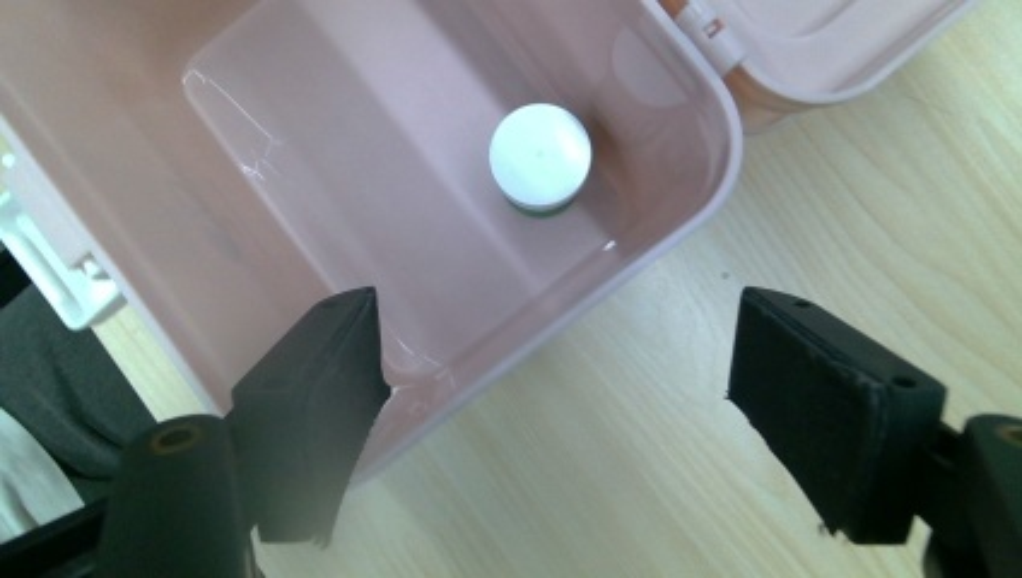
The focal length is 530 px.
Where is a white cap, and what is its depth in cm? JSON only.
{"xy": [541, 155], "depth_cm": 20.5}
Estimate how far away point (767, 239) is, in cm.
25.9
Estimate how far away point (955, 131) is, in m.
0.255
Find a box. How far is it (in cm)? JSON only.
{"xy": [302, 155], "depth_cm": 26.6}
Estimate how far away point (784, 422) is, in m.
0.084
